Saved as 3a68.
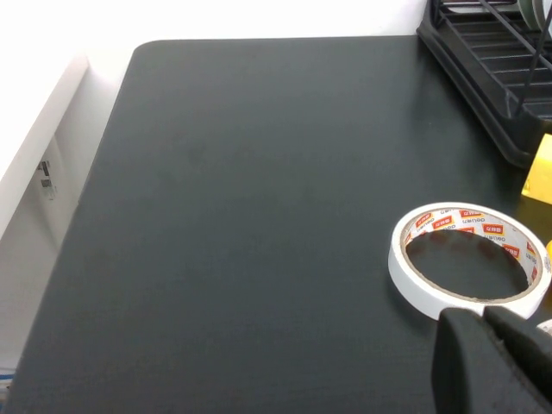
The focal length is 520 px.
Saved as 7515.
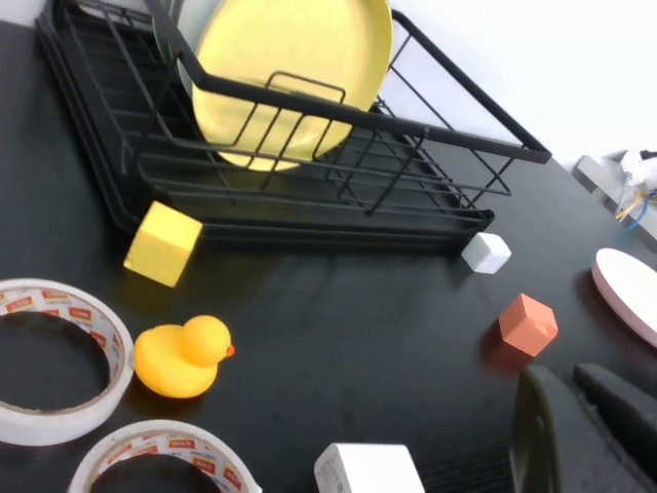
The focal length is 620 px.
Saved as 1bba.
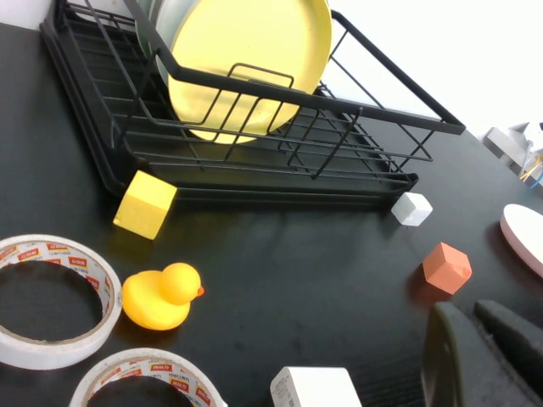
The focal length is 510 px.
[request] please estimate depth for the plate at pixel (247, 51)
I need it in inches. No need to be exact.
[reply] 21 inches
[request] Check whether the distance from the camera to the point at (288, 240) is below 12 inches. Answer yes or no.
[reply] no
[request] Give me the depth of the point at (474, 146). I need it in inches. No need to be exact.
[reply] 43 inches
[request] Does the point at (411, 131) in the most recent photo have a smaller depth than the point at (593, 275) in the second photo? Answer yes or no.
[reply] no
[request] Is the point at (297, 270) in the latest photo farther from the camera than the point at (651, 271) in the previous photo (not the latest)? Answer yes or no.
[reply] no
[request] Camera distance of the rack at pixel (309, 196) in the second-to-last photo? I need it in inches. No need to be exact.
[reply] 22 inches
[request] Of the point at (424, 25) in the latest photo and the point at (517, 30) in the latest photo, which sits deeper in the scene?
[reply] the point at (517, 30) in the latest photo
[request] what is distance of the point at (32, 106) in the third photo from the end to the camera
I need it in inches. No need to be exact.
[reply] 20 inches
